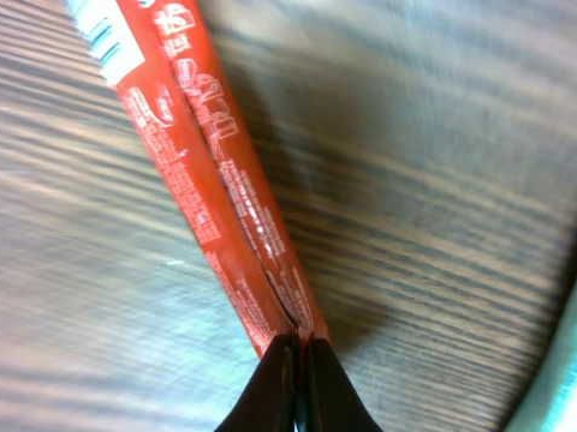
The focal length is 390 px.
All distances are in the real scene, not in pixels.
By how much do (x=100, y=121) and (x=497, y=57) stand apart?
0.105 metres

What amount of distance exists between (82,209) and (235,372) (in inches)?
2.71

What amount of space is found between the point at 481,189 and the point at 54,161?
119mm

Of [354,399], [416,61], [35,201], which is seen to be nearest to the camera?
[354,399]

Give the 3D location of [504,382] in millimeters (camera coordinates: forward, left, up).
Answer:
(116, -67, -51)

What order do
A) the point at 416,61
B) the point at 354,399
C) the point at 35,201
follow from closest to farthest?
the point at 354,399, the point at 416,61, the point at 35,201

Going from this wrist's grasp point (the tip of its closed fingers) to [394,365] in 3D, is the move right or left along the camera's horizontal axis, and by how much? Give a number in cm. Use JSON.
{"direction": "right", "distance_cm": 2.9}

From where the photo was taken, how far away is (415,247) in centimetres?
10.8

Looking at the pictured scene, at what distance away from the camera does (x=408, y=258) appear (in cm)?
10.9

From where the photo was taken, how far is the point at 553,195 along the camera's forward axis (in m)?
0.099

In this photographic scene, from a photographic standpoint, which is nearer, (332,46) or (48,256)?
(332,46)

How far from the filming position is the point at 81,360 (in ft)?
0.434

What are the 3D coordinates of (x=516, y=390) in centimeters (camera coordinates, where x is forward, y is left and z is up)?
(11.7, -7.1, -5.4)

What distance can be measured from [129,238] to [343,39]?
0.269ft

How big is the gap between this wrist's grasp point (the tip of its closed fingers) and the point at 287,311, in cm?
1.2

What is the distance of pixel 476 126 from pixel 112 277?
113 mm

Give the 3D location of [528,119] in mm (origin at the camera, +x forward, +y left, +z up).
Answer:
(95, -61, 24)

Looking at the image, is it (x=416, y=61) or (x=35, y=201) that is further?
(x=35, y=201)

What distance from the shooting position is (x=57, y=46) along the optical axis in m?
0.104

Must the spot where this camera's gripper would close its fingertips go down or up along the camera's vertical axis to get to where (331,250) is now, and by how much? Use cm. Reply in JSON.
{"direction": "up", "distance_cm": 2.5}

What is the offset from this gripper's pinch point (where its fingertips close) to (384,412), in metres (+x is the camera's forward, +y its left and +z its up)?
(0.030, -0.027, -0.029)

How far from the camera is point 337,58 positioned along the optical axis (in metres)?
0.097

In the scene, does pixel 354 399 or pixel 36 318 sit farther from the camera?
pixel 36 318

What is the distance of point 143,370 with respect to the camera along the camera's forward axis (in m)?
0.130

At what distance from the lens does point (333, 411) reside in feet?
0.196

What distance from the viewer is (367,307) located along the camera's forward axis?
0.377 ft

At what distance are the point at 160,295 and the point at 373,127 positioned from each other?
0.080 m
